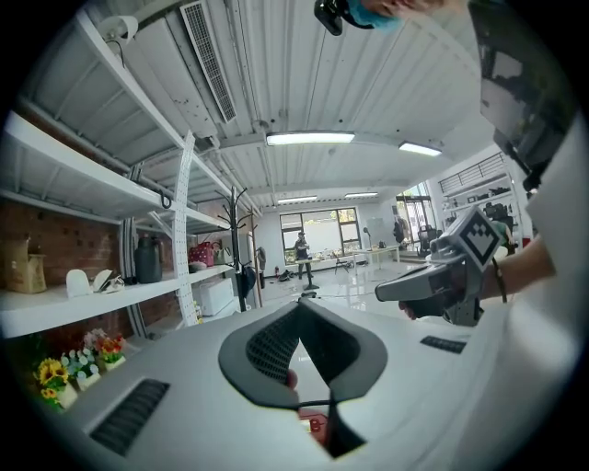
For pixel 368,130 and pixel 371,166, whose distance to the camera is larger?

Pixel 371,166.

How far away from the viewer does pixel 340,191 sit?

~4.38 m.

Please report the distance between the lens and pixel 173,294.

~1.09 m.

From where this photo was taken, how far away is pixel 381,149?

~2.40 m.

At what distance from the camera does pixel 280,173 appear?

~3.09 m.

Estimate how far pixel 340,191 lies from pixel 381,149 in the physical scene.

~2.05 m.

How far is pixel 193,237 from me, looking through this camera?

~1.52 m.

